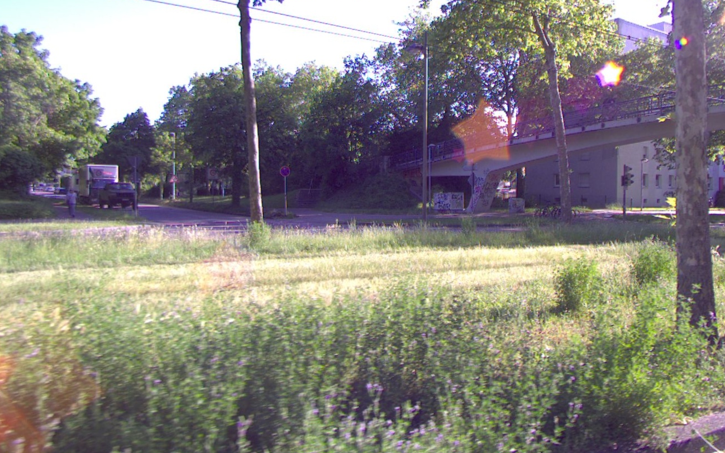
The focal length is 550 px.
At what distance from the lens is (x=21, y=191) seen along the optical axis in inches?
1345

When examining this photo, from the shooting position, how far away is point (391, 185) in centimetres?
4103

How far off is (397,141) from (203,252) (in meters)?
42.9

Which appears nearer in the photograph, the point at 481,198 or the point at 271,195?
the point at 481,198

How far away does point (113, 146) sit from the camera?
6849 centimetres

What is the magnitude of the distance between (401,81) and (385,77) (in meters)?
4.07

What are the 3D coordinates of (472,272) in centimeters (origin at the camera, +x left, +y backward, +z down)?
(-182, -910, 72)

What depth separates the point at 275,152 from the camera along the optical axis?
46.4 m

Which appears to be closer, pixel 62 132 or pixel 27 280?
pixel 27 280

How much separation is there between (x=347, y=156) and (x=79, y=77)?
2317cm

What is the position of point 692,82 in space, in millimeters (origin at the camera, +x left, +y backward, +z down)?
(-2941, -4711, -1222)

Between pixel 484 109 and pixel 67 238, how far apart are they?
44.8 metres

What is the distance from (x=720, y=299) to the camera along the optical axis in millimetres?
6525

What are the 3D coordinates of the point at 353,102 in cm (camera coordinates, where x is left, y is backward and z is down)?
(75, -4653, -1022)

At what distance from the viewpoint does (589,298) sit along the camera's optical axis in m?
6.45

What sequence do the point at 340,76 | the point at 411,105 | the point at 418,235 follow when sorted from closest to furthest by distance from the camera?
the point at 418,235, the point at 411,105, the point at 340,76

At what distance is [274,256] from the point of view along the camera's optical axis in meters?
11.0

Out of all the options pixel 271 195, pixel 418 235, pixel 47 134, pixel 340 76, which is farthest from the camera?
pixel 340 76

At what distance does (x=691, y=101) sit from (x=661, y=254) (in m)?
4.02

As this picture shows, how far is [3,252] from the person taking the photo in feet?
34.1

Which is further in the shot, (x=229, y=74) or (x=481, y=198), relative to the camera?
(x=481, y=198)

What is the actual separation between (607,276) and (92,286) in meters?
6.92

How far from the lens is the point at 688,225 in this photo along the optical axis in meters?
4.78
